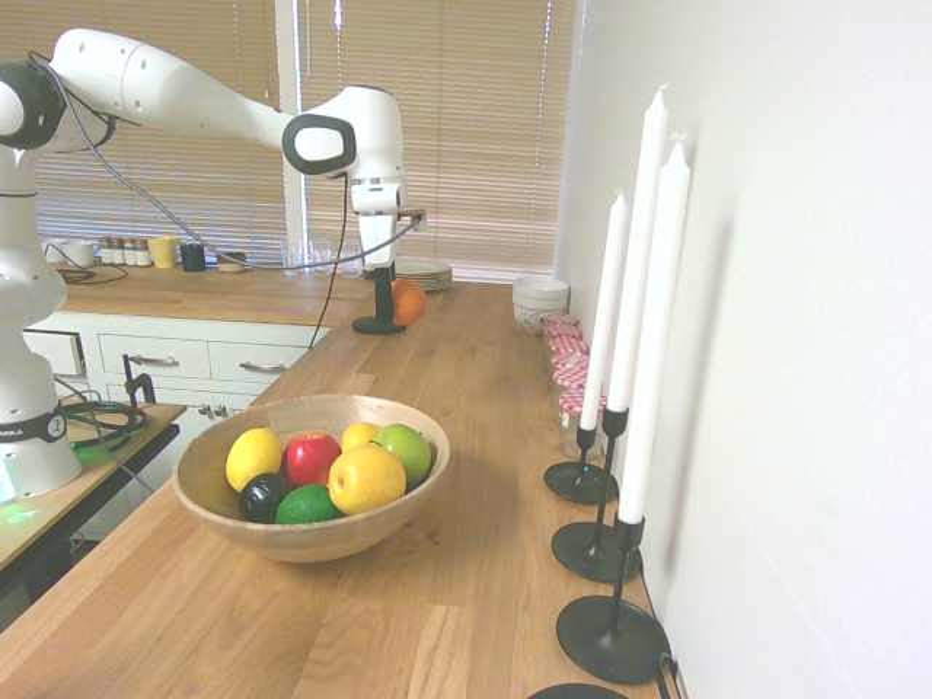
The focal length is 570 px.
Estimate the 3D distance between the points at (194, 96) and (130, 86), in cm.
7.9
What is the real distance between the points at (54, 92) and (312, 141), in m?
0.340
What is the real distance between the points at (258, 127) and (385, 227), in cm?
30.1
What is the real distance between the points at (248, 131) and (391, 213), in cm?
30.1
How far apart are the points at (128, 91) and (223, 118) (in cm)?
13.3
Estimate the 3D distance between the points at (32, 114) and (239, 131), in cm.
26.5
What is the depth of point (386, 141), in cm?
82.4
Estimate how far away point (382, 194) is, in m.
0.810
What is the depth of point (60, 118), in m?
0.788
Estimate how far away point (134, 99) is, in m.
0.780
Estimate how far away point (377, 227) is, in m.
0.805
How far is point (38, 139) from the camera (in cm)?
77.2
